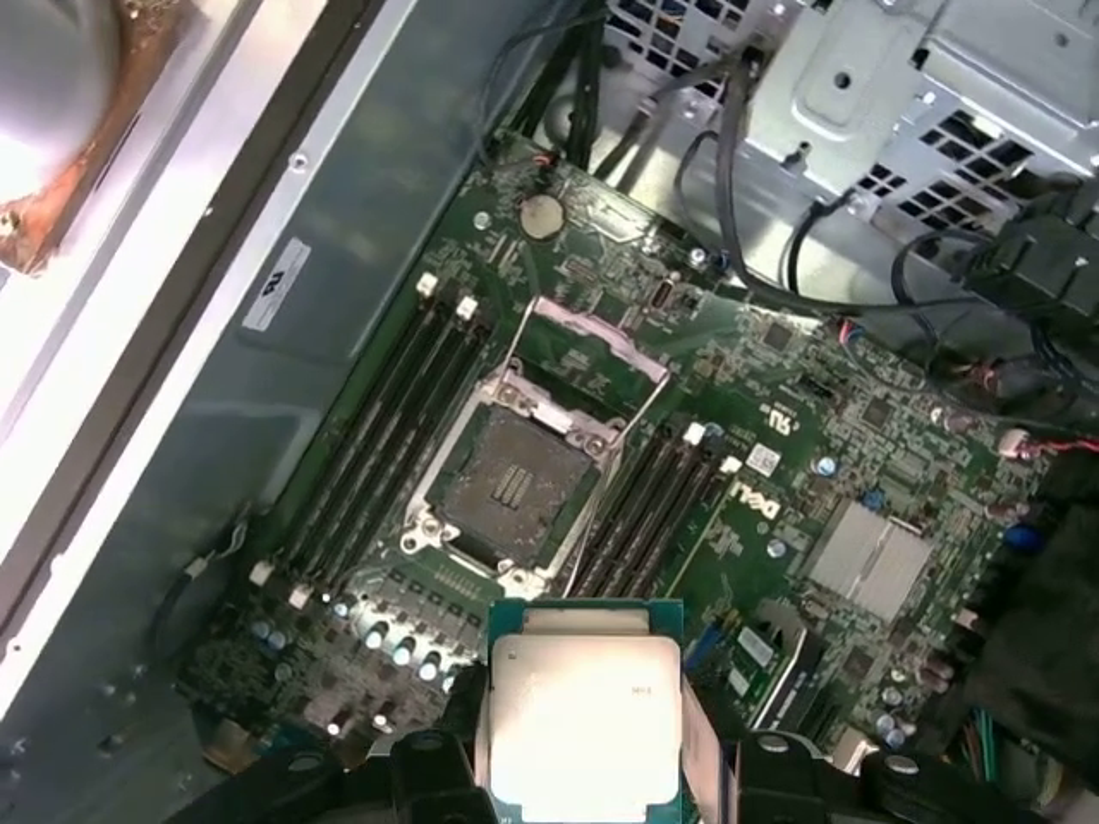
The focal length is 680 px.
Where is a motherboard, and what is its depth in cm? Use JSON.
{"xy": [562, 421], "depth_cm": 31.1}
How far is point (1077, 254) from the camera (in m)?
0.245
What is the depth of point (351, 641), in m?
0.316
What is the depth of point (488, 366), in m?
0.316
